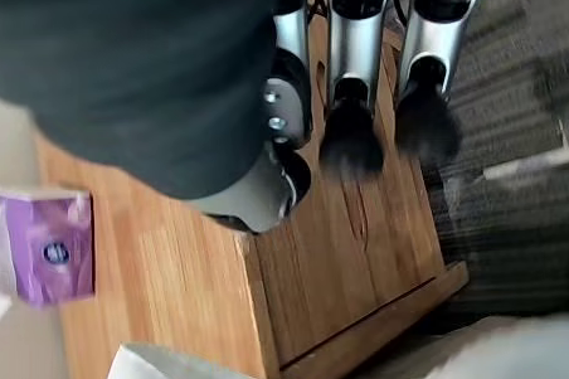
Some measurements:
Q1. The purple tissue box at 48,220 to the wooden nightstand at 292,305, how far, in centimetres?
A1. 25.7 centimetres

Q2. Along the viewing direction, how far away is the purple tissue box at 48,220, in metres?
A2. 0.377 metres

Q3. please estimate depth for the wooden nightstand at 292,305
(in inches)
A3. 14.3 inches

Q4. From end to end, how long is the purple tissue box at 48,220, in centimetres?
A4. 12.1 centimetres

